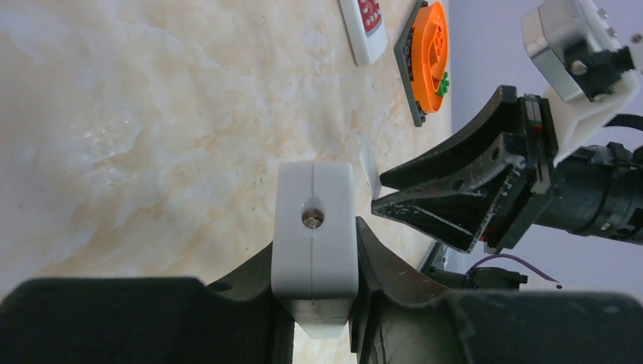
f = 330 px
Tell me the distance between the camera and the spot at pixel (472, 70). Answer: It's 67.6 cm away.
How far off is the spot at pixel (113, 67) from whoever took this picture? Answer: Close to 13.8 cm.
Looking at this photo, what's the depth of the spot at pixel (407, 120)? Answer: It's about 45.4 cm away.
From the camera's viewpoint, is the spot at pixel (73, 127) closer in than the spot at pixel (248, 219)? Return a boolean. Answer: True
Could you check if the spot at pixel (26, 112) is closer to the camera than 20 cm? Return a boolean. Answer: True
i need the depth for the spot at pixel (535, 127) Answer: Roughly 18.7 cm.
